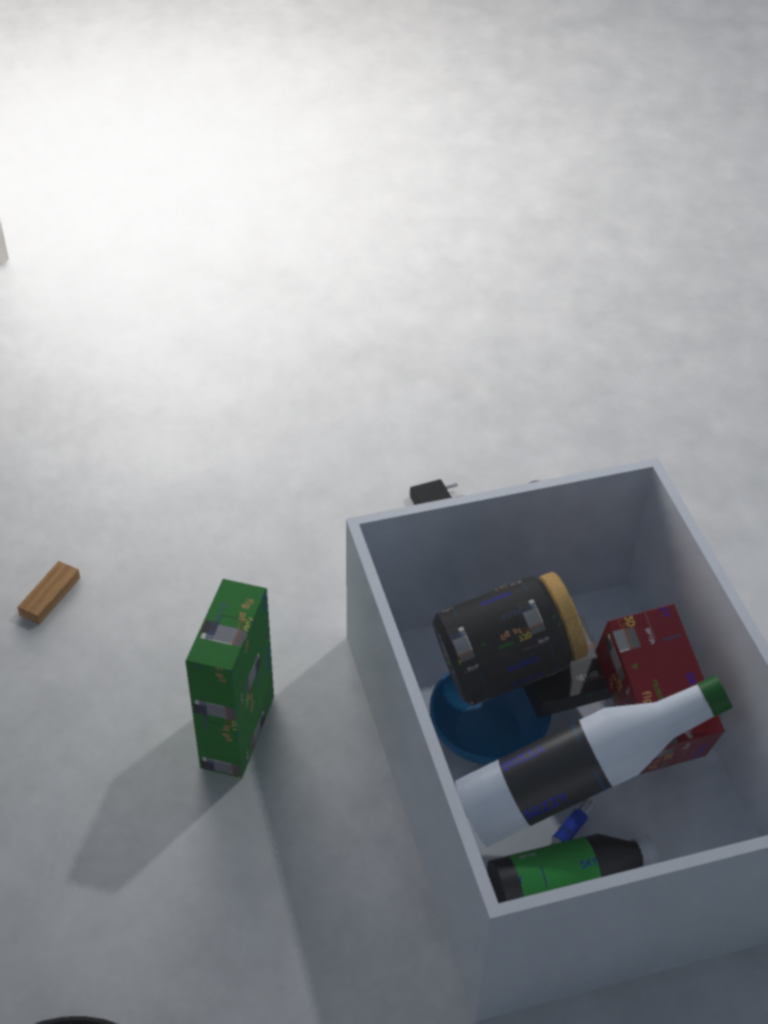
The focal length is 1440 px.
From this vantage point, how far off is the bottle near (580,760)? around 1.16 m
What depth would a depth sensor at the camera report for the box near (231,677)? around 1.18 m
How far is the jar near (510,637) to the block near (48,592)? around 0.48 m
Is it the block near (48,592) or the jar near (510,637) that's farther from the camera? the block
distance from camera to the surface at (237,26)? around 2.22 m
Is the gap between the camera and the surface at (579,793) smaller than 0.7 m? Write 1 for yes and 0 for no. 0
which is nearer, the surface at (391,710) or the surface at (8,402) the surface at (391,710)
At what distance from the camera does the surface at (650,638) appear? around 1.23 m
